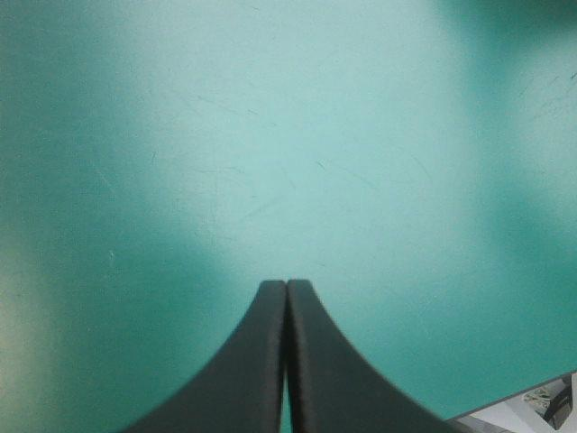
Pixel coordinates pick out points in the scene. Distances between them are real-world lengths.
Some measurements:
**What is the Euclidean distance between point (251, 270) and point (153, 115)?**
12.1 cm

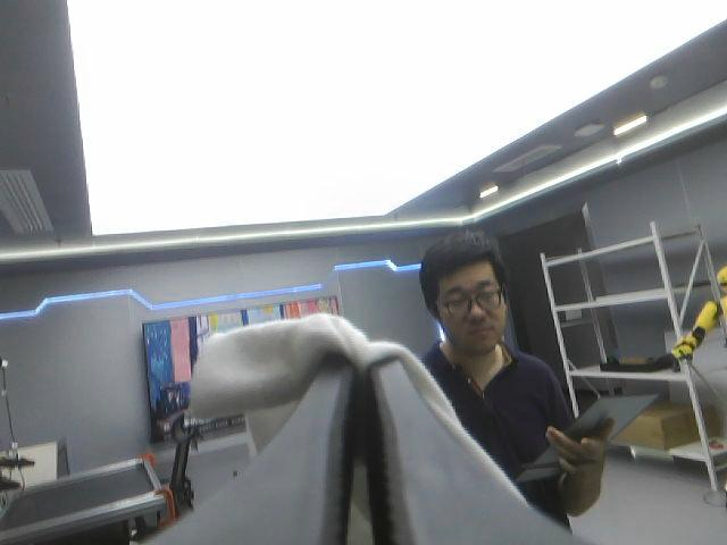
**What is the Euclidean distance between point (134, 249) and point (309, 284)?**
155.4 cm

